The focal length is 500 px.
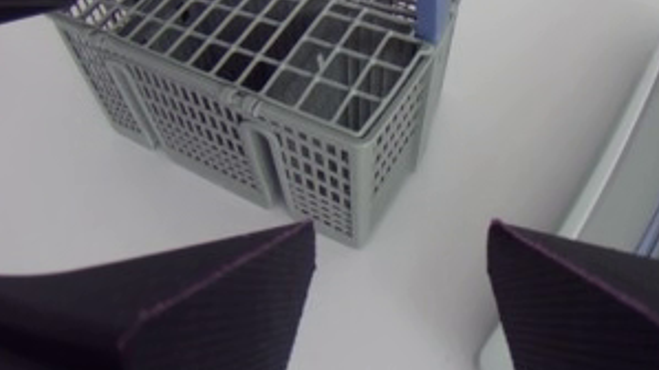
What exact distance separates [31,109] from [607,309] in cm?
43.5

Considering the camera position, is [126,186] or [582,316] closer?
[582,316]

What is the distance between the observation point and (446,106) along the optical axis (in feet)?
1.153

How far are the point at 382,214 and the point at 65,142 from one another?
249 millimetres

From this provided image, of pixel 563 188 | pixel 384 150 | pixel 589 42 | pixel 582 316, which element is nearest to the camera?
pixel 582 316

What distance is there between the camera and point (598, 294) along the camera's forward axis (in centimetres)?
6.6

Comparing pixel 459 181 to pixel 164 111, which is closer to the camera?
pixel 164 111

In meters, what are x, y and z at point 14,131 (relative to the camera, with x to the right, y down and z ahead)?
(-0.268, -0.033, 0.362)

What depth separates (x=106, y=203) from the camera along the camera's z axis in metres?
0.326

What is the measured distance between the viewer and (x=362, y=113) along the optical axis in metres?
0.218

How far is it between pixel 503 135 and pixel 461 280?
0.113 meters

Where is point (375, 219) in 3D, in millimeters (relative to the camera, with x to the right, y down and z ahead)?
(26, 20, 291)

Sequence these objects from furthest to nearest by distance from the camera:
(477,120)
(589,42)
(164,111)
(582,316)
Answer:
(589,42), (477,120), (164,111), (582,316)

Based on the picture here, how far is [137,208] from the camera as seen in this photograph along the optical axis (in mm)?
323

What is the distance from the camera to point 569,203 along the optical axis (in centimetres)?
30.5

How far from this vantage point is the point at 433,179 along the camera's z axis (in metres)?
0.322

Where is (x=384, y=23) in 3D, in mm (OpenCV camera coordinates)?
(26, -77, 230)

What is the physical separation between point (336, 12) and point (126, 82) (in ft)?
0.419

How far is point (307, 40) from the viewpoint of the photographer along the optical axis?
224 mm

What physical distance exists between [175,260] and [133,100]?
0.755 ft

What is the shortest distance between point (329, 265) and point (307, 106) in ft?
0.378

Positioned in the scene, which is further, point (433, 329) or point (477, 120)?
point (477, 120)

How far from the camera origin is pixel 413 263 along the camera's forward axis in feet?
0.967
